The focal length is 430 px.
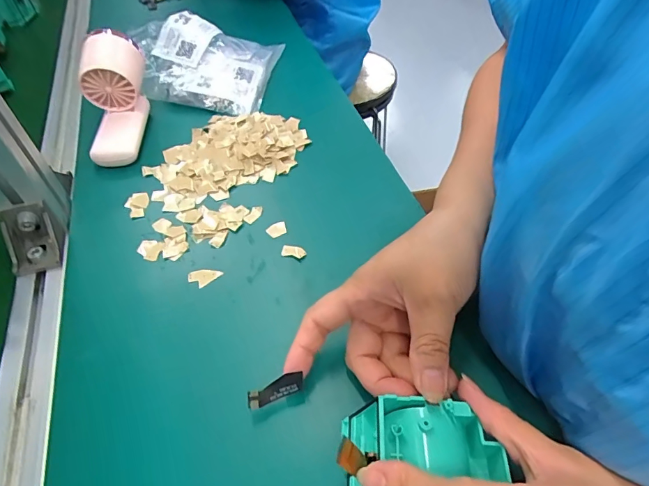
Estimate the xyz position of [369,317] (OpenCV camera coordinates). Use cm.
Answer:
(2.8, 4.6, 26.8)

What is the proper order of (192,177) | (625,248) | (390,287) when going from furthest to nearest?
(192,177) → (390,287) → (625,248)

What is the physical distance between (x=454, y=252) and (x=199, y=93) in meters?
0.363

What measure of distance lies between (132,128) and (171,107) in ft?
0.207

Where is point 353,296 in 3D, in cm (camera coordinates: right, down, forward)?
(1.7, 3.2, 25.7)

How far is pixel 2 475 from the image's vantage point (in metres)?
0.246

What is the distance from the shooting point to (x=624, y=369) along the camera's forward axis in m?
0.168

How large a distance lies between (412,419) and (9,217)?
1.125 ft

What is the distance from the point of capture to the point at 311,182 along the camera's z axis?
0.411 m

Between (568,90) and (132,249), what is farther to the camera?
(132,249)

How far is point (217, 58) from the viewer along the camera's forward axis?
1.618 ft

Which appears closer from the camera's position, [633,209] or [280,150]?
[633,209]

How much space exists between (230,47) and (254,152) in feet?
0.582

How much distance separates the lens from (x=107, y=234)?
0.362 meters

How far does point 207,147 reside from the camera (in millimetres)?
431

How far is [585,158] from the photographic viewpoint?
0.617ft

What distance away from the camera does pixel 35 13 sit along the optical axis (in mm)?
676

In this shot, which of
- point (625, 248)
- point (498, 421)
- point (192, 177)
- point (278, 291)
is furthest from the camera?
point (192, 177)

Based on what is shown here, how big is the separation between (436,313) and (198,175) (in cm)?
26.8

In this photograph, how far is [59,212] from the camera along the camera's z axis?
14.28 inches

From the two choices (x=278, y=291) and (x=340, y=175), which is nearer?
(x=278, y=291)

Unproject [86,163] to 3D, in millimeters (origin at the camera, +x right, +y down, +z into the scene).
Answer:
(-234, -78, 419)

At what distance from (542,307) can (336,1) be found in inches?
27.75
